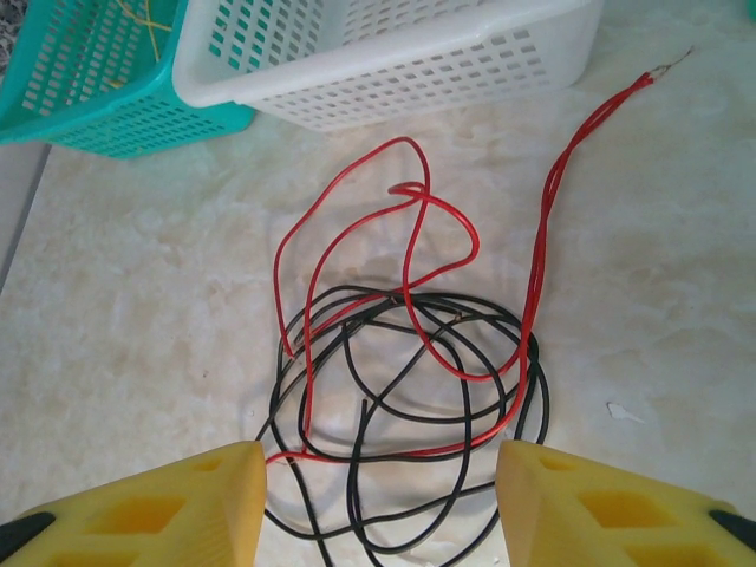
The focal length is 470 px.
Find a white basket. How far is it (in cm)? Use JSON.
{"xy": [326, 65], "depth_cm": 22.1}
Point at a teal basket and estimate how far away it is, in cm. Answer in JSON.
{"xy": [85, 88], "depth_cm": 47.5}
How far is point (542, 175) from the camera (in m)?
0.27
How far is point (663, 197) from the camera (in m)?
0.23
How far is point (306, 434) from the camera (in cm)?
29.3
